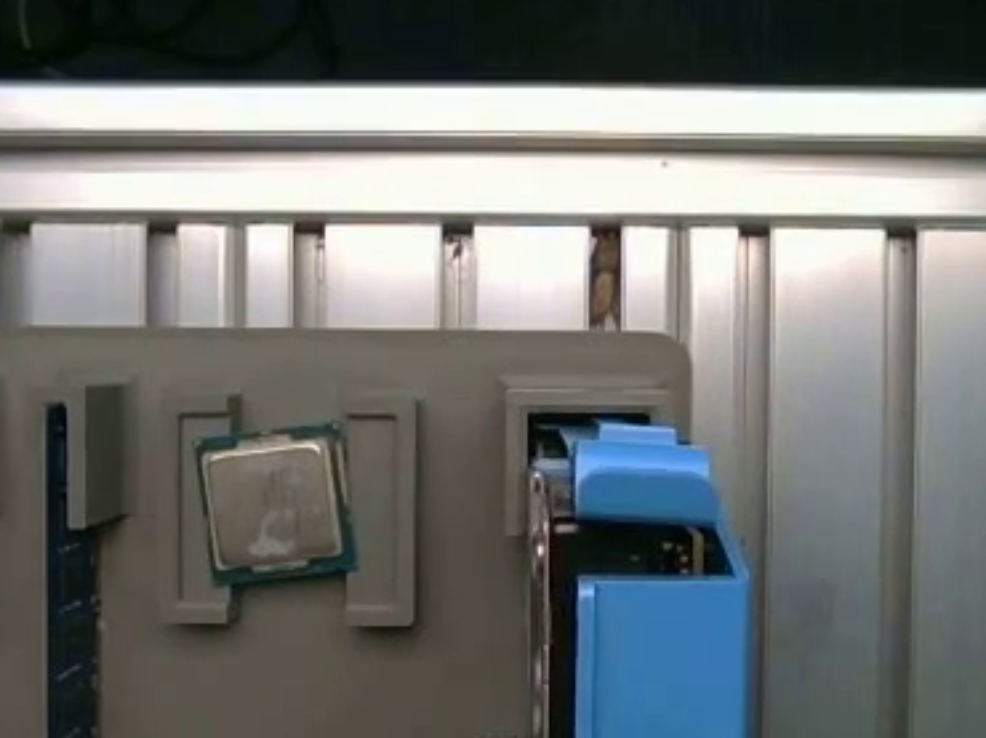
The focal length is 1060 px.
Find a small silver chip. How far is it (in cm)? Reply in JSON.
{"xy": [273, 486], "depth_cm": 26.4}
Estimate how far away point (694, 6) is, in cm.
110.8
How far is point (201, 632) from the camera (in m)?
0.277
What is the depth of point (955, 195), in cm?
28.4
